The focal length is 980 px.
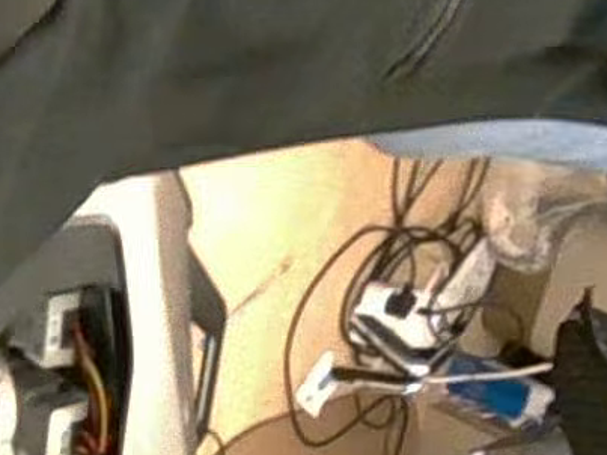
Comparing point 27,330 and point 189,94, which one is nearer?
point 189,94

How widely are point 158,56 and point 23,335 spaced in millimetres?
580

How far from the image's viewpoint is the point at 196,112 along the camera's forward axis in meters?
0.230

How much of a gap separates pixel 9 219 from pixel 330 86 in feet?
0.332

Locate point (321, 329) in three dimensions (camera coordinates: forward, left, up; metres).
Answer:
(1.312, -0.017, -0.135)

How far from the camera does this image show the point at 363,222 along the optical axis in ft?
4.354

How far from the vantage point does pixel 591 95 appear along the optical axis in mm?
382

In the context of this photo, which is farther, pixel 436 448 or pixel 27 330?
pixel 436 448

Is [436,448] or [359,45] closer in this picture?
[359,45]

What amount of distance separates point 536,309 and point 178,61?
4.628 ft

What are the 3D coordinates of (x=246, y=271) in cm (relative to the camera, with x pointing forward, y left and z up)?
(117.9, 7.4, -5.3)

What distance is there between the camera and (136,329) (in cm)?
74.6

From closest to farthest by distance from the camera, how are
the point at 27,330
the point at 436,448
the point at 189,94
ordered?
the point at 189,94, the point at 27,330, the point at 436,448

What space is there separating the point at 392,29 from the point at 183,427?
58.2 cm

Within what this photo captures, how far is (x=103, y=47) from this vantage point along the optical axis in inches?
7.49

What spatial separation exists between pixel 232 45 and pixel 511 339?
1423 mm

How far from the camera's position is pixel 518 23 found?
1.027ft

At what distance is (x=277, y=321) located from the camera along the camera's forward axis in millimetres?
1242

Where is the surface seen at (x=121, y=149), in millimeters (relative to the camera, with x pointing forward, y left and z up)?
(217, 41, 17)

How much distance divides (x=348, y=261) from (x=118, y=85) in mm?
1130

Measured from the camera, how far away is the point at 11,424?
695 mm

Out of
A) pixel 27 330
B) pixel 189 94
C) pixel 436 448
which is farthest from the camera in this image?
pixel 436 448

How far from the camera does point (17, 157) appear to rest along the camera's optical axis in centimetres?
16.2
